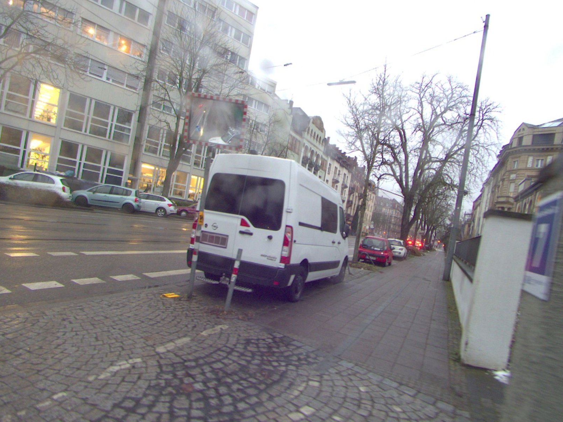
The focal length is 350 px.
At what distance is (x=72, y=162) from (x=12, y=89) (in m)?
7.95

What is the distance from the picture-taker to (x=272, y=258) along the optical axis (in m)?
5.73

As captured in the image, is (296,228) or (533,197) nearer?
(296,228)

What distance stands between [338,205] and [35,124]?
27.9 m

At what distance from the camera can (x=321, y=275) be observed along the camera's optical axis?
7.70 metres

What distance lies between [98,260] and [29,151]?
25.6m

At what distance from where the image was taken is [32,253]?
6726 millimetres

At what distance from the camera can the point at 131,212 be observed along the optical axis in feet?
70.6

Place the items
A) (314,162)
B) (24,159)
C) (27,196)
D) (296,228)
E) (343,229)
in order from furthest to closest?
(314,162) > (24,159) > (27,196) > (343,229) > (296,228)

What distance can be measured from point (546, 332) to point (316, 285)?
4801 millimetres

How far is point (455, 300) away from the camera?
31.5ft

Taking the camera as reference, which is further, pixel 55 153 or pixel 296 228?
pixel 55 153

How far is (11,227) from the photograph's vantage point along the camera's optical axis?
8883 mm

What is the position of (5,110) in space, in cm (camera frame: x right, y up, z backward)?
(-2022, 709, -2603)

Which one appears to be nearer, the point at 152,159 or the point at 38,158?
the point at 38,158

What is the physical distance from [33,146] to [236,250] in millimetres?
28372

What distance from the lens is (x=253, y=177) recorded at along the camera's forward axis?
6050 mm

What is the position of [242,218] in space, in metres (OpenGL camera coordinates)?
(-0.67, -0.13, -6.00)

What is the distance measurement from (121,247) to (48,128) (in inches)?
948

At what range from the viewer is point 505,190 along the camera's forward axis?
4897 cm

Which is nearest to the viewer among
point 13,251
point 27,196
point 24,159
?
point 13,251

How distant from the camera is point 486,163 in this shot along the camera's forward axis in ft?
95.7

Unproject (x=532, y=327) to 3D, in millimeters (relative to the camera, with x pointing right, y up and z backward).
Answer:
(4904, -2190, -6629)
